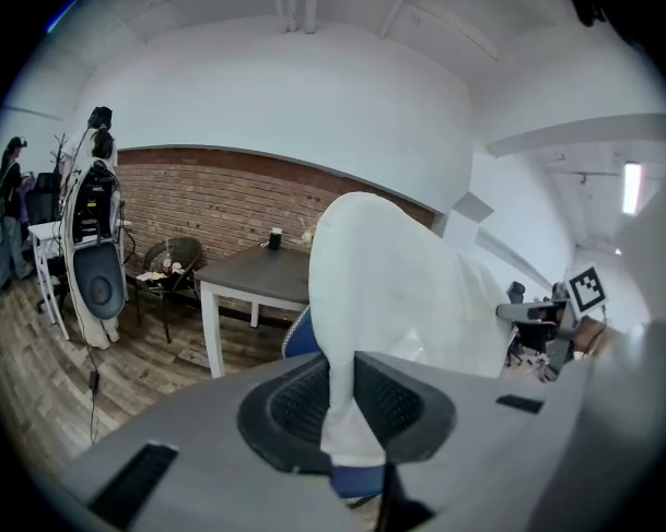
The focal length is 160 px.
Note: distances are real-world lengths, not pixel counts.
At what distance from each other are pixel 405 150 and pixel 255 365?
6.406ft

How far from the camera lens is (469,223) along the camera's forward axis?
47.99 inches

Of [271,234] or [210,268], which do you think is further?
[271,234]

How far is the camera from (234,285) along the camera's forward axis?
54.0 cm

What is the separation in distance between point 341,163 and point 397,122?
1.957 feet

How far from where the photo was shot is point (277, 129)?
95.1cm

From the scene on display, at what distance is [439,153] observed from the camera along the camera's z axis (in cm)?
109.2

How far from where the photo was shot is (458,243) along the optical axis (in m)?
1.256

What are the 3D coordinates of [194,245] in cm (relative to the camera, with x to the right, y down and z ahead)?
(-113.0, -17.2, 112.1)

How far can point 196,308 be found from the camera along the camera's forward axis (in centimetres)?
131.5

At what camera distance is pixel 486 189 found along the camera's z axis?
3.254 ft

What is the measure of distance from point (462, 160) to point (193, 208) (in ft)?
7.761

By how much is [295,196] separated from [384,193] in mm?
721

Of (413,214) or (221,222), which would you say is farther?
(413,214)

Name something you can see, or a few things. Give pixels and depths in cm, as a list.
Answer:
- white cushion [398, 295]: 14.8 cm

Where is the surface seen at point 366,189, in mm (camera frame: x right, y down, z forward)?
(273, -629, 1261)

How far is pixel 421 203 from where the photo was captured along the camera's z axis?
48.06 inches

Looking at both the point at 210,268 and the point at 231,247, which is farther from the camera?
the point at 231,247
